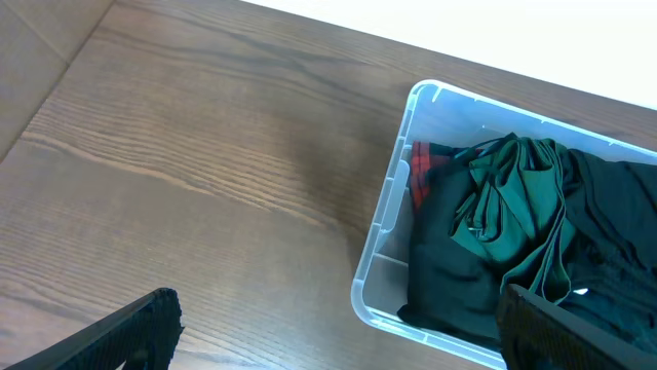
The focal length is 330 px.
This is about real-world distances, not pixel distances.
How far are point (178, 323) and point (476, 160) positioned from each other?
14.02 inches

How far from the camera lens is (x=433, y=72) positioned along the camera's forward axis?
0.559m

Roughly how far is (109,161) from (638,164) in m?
0.657

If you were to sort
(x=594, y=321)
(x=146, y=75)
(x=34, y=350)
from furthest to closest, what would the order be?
(x=146, y=75), (x=34, y=350), (x=594, y=321)

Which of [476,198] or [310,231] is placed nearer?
[476,198]

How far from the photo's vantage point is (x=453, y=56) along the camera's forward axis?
0.575 meters

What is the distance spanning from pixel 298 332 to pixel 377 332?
3.87 inches

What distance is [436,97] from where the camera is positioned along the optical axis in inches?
15.61

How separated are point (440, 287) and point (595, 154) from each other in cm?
25.5

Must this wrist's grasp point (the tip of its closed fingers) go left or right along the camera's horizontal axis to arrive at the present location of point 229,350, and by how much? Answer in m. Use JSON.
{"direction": "left", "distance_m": 0.120}

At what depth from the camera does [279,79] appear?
21.07 inches

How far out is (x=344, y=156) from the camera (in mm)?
496

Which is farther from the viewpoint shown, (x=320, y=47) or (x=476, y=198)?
(x=320, y=47)

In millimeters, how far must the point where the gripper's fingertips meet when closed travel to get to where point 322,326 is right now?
348

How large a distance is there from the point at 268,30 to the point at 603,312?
594 mm

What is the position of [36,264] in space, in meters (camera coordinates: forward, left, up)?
(0.417, 0.372, -0.100)

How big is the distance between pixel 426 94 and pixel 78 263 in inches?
18.98

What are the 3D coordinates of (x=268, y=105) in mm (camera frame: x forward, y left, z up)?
(518, 96, 124)

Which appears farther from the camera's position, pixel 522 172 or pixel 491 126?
pixel 491 126

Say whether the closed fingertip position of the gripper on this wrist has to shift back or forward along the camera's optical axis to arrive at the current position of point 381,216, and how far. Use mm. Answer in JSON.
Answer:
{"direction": "forward", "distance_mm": 243}

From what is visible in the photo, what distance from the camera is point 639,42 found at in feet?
1.553

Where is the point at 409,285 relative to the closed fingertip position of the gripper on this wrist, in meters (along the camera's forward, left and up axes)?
(0.268, -0.087, -0.075)

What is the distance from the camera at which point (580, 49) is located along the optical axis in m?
0.504

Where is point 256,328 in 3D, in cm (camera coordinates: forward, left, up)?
(40.8, 9.1, -17.5)

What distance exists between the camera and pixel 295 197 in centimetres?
46.9

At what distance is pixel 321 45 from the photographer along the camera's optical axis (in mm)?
564

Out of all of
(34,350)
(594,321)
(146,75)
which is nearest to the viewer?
(594,321)
